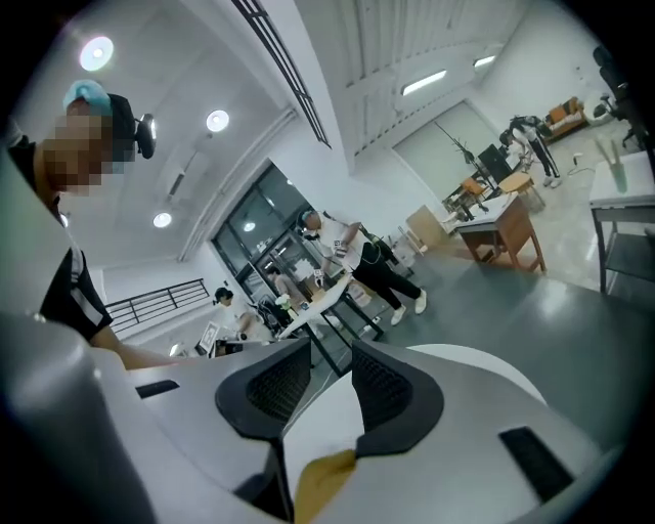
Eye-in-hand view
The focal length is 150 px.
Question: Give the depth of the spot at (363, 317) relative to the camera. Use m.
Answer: 1.562 m

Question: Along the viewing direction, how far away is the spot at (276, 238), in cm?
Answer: 416.0 cm

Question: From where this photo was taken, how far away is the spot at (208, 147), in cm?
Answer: 263.1 cm

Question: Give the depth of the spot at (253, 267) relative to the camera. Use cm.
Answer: 445.1 cm

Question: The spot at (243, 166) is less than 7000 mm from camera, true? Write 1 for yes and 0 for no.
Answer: 1

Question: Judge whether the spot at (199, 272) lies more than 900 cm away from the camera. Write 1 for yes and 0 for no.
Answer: 0

